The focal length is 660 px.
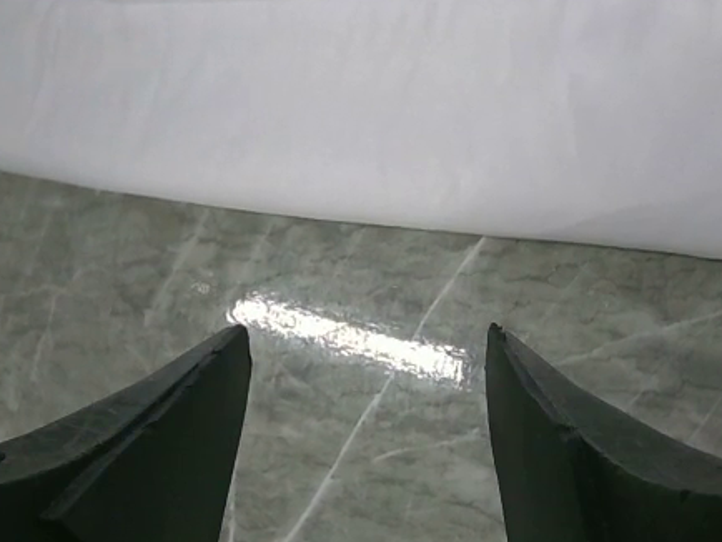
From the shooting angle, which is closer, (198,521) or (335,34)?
(198,521)

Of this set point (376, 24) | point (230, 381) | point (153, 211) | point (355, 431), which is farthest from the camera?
point (153, 211)

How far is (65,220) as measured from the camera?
0.310 m

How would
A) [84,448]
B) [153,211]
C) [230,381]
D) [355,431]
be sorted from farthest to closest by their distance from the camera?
[153,211] → [355,431] → [230,381] → [84,448]

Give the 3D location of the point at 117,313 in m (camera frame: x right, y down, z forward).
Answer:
(-0.111, 0.019, 0.304)

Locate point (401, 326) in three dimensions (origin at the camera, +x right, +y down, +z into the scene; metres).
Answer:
(0.016, 0.021, 0.251)

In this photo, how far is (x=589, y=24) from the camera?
8.00 inches

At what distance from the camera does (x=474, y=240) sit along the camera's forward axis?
0.238 metres

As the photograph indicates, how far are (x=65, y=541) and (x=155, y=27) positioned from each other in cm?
24.4

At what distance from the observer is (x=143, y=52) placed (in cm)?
26.9

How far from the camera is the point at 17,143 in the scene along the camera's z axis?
30.2cm

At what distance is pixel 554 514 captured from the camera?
0.084m

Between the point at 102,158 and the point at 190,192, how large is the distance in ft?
0.156

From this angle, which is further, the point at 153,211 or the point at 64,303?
the point at 64,303

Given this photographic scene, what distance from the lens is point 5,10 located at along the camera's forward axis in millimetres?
305

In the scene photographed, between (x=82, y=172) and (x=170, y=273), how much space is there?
5.7 centimetres

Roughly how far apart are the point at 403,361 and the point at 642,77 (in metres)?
0.131

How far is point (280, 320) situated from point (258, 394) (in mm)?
35

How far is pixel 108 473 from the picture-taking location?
77 mm

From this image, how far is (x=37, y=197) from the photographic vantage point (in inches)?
12.39

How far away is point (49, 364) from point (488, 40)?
0.830ft

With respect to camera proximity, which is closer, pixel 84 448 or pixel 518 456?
pixel 84 448

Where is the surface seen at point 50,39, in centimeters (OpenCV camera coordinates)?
(-13.5, -10.1, 28.6)
